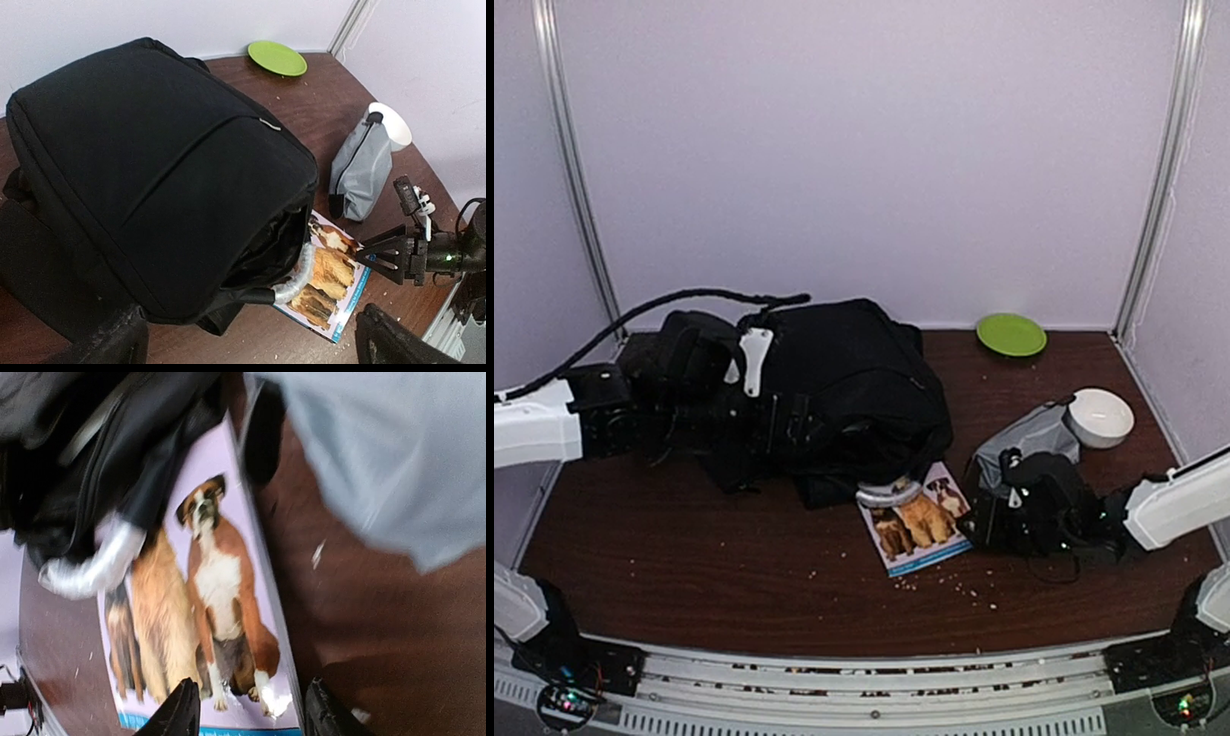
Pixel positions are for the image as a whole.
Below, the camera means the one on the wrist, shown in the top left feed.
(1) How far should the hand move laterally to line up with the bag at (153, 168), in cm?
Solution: 9.5 centimeters to the left
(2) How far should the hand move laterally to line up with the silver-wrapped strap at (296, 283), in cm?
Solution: 5.3 centimeters to the right
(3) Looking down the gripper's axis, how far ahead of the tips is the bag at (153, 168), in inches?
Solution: 6.1 inches
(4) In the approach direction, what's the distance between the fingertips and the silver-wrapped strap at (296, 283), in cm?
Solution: 15.1 centimeters
